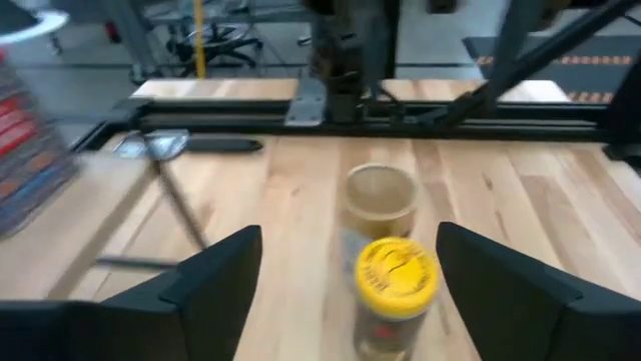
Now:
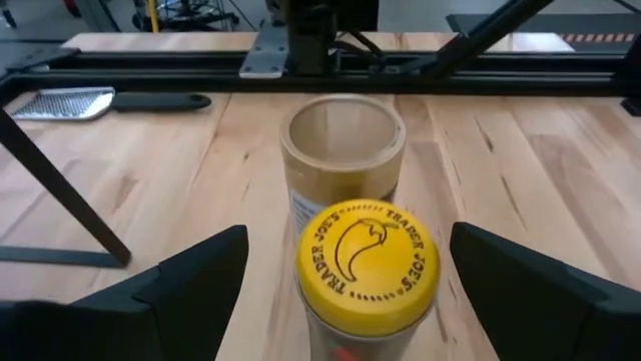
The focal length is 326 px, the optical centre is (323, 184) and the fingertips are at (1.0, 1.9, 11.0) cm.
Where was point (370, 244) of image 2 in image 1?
[398, 265]
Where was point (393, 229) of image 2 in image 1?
[411, 256]
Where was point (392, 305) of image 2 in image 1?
[411, 299]
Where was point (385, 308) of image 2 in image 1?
[407, 301]
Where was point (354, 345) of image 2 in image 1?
[388, 323]
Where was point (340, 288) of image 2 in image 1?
[381, 290]
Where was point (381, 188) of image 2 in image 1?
[403, 229]
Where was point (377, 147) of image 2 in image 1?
[401, 204]
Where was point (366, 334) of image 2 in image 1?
[395, 317]
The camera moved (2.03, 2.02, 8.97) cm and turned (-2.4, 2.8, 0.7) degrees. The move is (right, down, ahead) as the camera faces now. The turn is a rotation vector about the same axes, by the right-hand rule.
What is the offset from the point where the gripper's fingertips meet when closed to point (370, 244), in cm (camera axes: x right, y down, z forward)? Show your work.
Match in image 1: (398, 265)
Lens distortion: small
Without the rotation = (398, 265) rotated by (2.4, -2.8, -0.7) degrees = (382, 249)
Shift in x = 382 - 370 = 12 px
Pixels from centre = 382 - 323 = 59 px
Depth = (focal length * move right - pixels from centre * move ahead) / shift = (326 * 2.03 - 59 * 8.97) / 12 = (661.78 - 529.23) / 12 = 132.55 / 12 = 11.0 cm
Right of the camera = (x - centre x) * depth / focal length = (370 - 323) * 11.0 / 326 = 1.6 cm
Down from the camera = (y - centre y) * depth / focal length = (244 - 184) * 11.0 / 326 = 2.0 cm
Offset = (right, down, depth) - fingertips = (1.6, 2.0, 11.0) - (1.0, 1.9, 11.0) = (0.6, 0.1, 0.0) cm
If I closed now, would that point be between the fingertips? yes
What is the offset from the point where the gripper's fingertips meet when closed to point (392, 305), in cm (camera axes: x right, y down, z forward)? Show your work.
Match in image 1: (411, 299)
Lens distortion: small
Without the rotation = (411, 299) rotated by (2.4, -2.8, -0.7) degrees = (394, 282)
Shift in y = 282 - 305 = -23 px
Pixels from centre = 282 - 184 = 98 px
Depth = (focal length * move down - pixels from centre * move ahead) / shift = (326 * 2.02 - 98 * 8.97) / (-23) = (658.52 - 879.06) / (-23) = -220.54 / (-23) = 9.6 cm
Right of the camera = (x - centre x) * depth / focal length = (392 - 323) * 9.6 / 326 = 2.0 cm
Down from the camera = (y - centre y) * depth / focal length = (305 - 184) * 9.6 / 326 = 3.6 cm
Offset = (right, down, depth) - fingertips = (2.0, 3.6, 9.6) - (1.0, 1.9, 11.0) = (1.0, 1.7, -1.4) cm
If I closed now, would that point be between the fingertips? maybe
